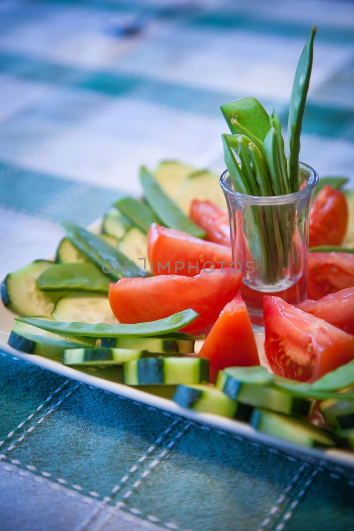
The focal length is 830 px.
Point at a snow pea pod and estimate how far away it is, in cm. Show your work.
Pixel: (116, 329)
Edges: (16, 319), (196, 317)
Span in pixels = sqrt((196 - 16)**2 + (319 - 317)**2) = 180 px
Actual span ~ 8.7 cm
Distance = focal length * actual span / span in pixels = 830 * 8.7 / 180 = 40.1 cm
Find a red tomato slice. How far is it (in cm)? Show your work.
Pixel: (174, 297)
Edges: (109, 303), (238, 290)
Span in pixels = sqrt((238 - 109)**2 + (303 - 290)**2) = 130 px
Actual span ~ 6.7 cm
Distance = focal length * actual span / span in pixels = 830 * 6.7 / 130 = 42.8 cm
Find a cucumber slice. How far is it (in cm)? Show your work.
Pixel: (263, 395)
Edges: (216, 380), (312, 411)
Span in pixels = sqrt((312 - 216)**2 + (411 - 380)**2) = 101 px
Actual span ~ 4.3 cm
Distance = focal length * actual span / span in pixels = 830 * 4.3 / 101 = 35.3 cm
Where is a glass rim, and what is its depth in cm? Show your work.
Pixel: (274, 198)
Edges: (224, 191), (316, 185)
Span in pixels = sqrt((316 - 224)**2 + (191 - 185)**2) = 92 px
Actual span ~ 4.7 cm
Distance = focal length * actual span / span in pixels = 830 * 4.7 / 92 = 42.4 cm
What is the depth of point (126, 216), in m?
0.53
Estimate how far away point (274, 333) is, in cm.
40.4
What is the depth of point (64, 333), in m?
0.41
